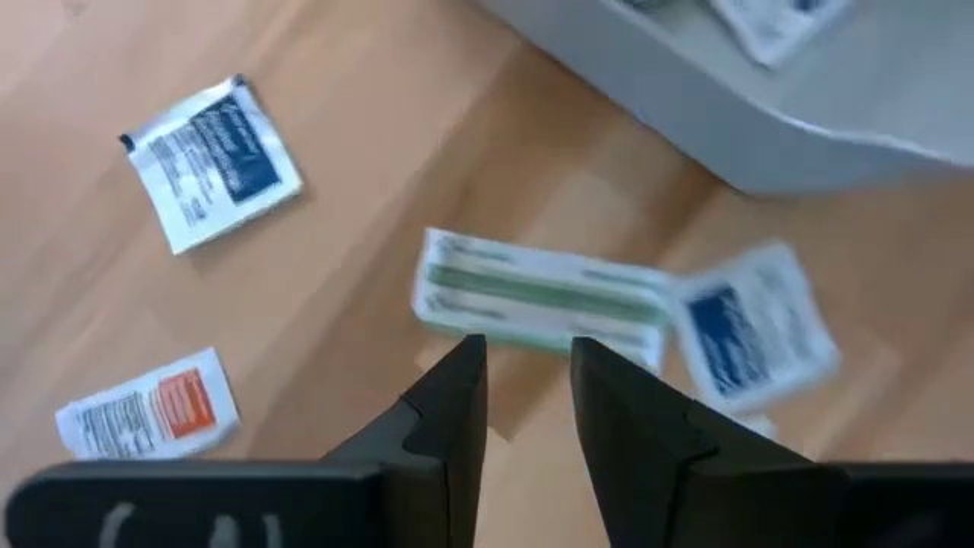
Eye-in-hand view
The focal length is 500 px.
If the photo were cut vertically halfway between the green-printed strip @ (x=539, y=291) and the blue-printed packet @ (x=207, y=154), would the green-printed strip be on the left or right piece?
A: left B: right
B
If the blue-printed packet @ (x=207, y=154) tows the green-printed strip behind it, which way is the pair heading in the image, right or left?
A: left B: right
A
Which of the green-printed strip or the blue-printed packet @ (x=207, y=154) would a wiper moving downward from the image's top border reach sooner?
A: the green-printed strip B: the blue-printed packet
B
